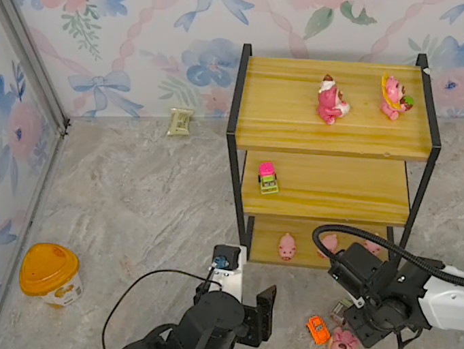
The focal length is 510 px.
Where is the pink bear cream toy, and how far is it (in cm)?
(332, 105), 72.8 cm
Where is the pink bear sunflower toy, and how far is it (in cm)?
(394, 101), 72.3 cm
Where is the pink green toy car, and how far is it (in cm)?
(267, 176), 86.7 cm
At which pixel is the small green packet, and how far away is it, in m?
(179, 127), 1.198 m
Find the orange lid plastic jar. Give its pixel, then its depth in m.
(49, 272), 0.851 m
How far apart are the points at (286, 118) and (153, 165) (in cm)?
49.3
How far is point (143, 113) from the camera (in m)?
1.25
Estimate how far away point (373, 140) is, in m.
0.72
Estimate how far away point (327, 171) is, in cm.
90.7
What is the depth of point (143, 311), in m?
0.93
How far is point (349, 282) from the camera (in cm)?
71.4
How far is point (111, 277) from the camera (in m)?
0.97
